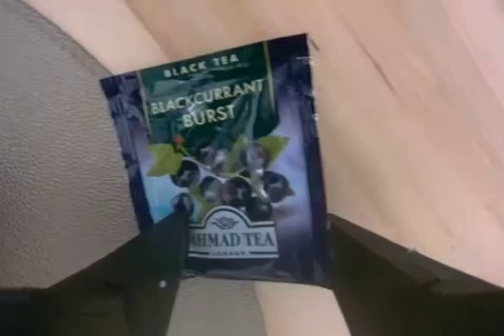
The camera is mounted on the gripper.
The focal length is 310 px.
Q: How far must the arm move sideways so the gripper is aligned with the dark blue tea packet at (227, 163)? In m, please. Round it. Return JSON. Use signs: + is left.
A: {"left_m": 0.01}
